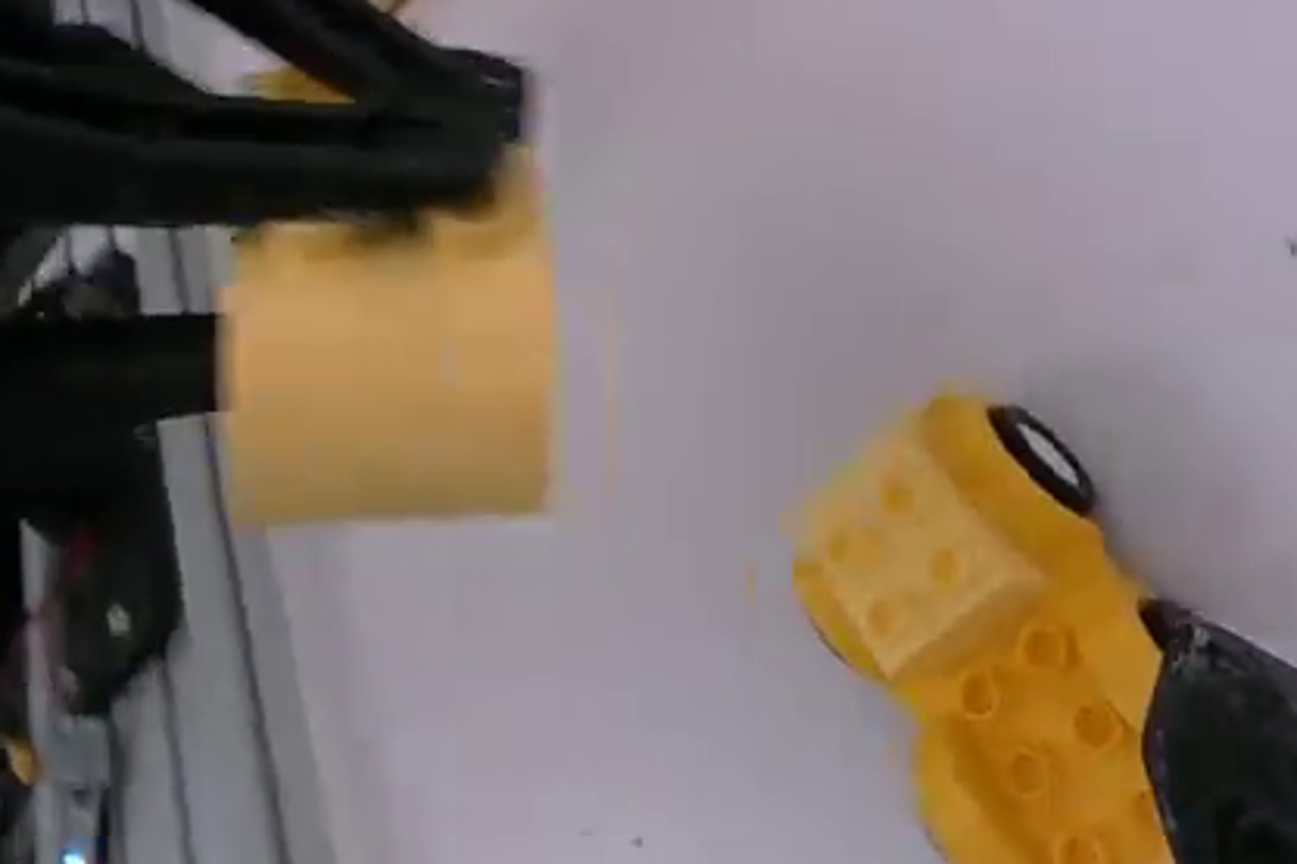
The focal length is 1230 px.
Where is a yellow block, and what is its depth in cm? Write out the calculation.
Location: (385, 354)
Endpoints: (222, 345), (552, 330)
Apparent span = sqrt((552 - 222)**2 + (345 - 330)**2) = 330 px
True span ~ 3.2 cm
Distance = focal length * true span / apparent span = 1230 * 3.2 / 330 = 11.9 cm
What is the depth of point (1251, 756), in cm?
7.9
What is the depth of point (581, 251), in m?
0.387
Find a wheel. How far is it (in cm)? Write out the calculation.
Location: (1030, 441)
Endpoints: (995, 408), (1095, 507)
Apparent span = sqrt((1095 - 995)**2 + (507 - 408)**2) = 141 px
True span ~ 2.7 cm
Distance = focal length * true span / apparent span = 1230 * 2.7 / 141 = 23.6 cm
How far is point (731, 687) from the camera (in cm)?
30.1
